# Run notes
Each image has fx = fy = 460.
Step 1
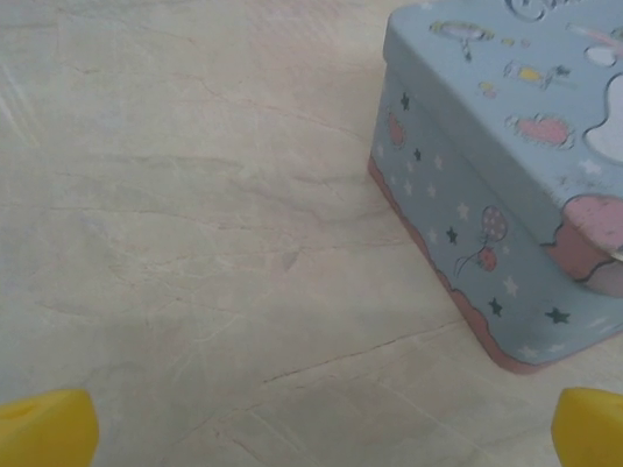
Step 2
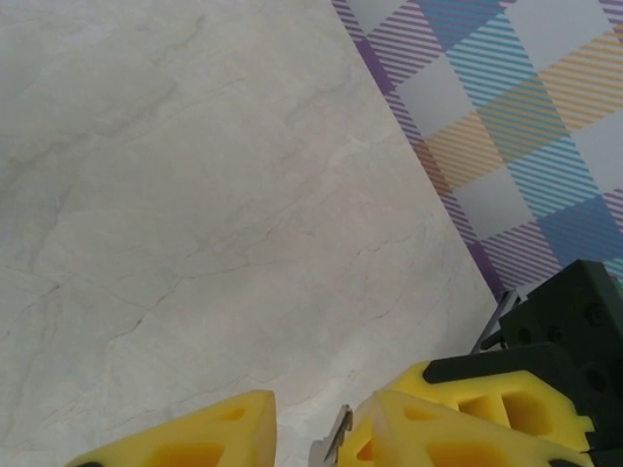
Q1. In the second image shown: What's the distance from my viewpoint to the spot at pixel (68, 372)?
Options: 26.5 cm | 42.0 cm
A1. 26.5 cm

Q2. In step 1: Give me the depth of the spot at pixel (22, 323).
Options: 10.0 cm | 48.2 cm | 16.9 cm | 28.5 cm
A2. 16.9 cm

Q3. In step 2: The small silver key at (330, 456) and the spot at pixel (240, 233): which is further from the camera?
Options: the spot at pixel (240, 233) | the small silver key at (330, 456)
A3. the spot at pixel (240, 233)

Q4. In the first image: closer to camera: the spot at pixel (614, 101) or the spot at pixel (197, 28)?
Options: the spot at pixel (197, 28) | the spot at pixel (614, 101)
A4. the spot at pixel (614, 101)

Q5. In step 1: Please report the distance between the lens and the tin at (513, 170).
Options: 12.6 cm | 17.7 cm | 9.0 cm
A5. 12.6 cm

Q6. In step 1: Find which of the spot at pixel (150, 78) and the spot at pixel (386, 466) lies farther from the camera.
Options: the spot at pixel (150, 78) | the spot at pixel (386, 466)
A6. the spot at pixel (150, 78)

